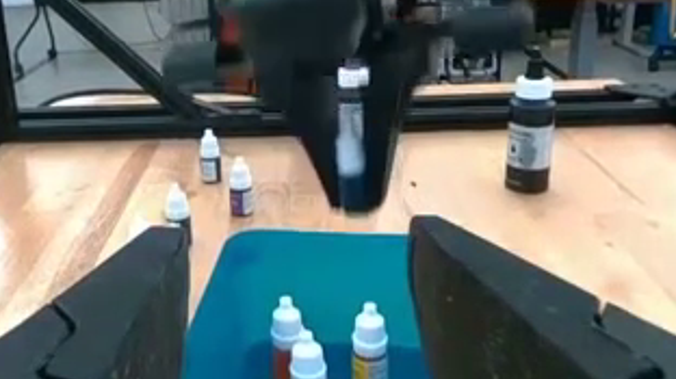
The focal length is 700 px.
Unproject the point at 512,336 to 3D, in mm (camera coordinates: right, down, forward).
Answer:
(18, 15, 80)

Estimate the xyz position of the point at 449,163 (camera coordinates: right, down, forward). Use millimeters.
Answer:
(107, -27, 715)

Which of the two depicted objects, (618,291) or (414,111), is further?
(414,111)

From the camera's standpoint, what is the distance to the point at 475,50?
309 millimetres

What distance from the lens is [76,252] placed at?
0.537 metres

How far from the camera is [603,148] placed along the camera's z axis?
750mm

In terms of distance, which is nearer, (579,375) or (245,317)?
(579,375)

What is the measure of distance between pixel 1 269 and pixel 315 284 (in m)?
0.256

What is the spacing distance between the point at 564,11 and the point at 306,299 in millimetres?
2822

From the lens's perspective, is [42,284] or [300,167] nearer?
[42,284]

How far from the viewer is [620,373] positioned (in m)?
0.066

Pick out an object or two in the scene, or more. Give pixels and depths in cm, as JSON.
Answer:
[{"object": "dark food coloring bottle", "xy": [354, 154], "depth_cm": 34.9}]

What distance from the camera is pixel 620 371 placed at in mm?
67

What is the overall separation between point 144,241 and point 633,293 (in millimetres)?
456

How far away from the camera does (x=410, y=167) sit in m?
0.703

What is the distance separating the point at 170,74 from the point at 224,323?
0.464 feet

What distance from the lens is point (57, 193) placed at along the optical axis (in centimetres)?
64.8

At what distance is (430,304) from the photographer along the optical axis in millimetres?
101
